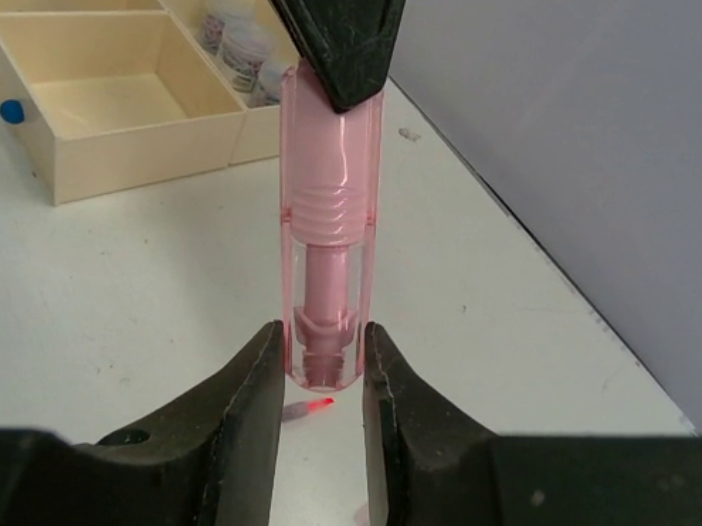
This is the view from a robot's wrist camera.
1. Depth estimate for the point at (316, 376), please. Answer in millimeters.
139
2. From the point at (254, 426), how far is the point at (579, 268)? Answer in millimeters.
669
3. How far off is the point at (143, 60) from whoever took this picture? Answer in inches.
22.3
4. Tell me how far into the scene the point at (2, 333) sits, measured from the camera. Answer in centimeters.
36.7
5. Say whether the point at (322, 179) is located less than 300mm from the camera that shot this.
Yes.
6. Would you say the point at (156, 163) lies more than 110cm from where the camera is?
No.
